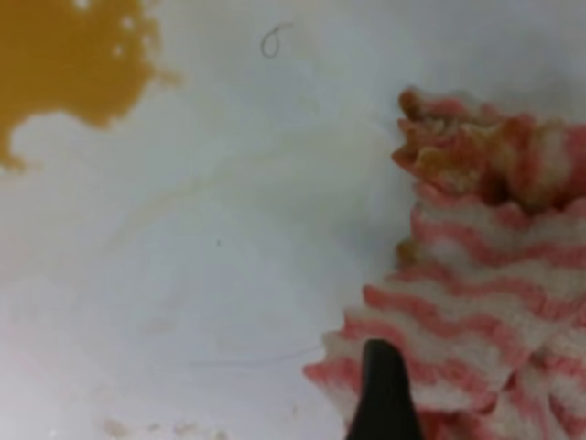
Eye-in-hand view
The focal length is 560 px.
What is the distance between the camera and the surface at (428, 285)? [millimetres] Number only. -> 155
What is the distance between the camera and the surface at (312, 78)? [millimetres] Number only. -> 161
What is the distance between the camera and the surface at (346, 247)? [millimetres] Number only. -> 172
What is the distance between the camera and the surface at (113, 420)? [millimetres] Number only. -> 185
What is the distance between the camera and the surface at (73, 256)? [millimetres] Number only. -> 173
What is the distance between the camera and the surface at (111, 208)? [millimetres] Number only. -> 170
